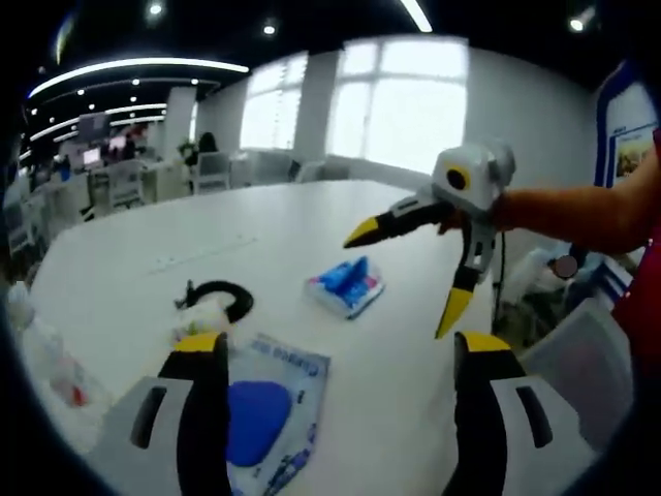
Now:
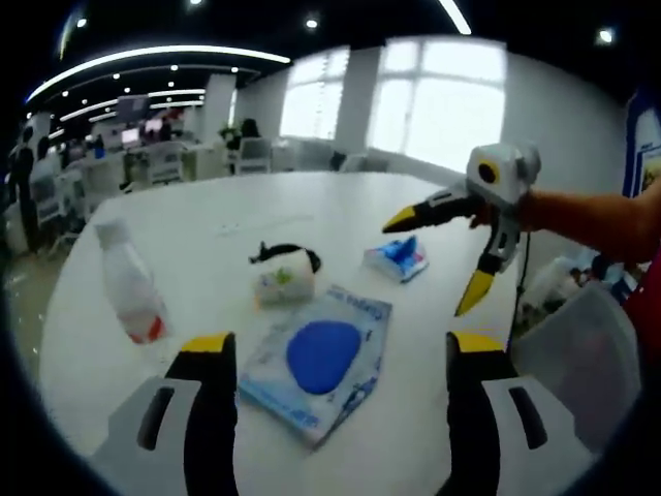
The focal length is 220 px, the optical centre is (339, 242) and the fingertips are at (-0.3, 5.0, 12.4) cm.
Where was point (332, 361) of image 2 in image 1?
[257, 428]
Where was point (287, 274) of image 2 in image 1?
[199, 328]
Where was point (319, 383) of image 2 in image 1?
[244, 455]
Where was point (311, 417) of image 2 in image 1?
[237, 491]
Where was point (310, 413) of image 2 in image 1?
[236, 487]
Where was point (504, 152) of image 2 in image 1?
[474, 155]
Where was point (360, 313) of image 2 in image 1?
[292, 369]
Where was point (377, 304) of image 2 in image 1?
[311, 357]
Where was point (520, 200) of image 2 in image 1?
[493, 205]
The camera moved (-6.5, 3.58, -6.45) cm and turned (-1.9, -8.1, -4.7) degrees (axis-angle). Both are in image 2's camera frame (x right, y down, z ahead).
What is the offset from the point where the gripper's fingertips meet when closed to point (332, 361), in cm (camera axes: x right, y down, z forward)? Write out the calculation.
Match in image 1: (257, 428)
Lens distortion: too large to triangulate
Depth ≈ 22.0 cm
Right of the camera ≈ -0.8 cm
Down from the camera ≈ 13.3 cm
From the fingertips = (right, down, depth) - fingertips = (-0.8, 13.3, 22.0) - (-0.3, 5.0, 12.4) = (-0.5, 8.3, 9.6) cm
Between the fingers? no
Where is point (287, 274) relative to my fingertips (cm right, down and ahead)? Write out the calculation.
Match in image 1: (199, 328)
Lens distortion: too large to triangulate
Depth ≈ 28.0 cm
Right of the camera ≈ -6.8 cm
Down from the camera ≈ 4.2 cm
From the fingertips = (right, down, depth) - fingertips = (-6.8, 4.2, 28.0) - (-0.3, 5.0, 12.4) = (-6.5, -0.8, 15.6) cm
Between the fingers? no
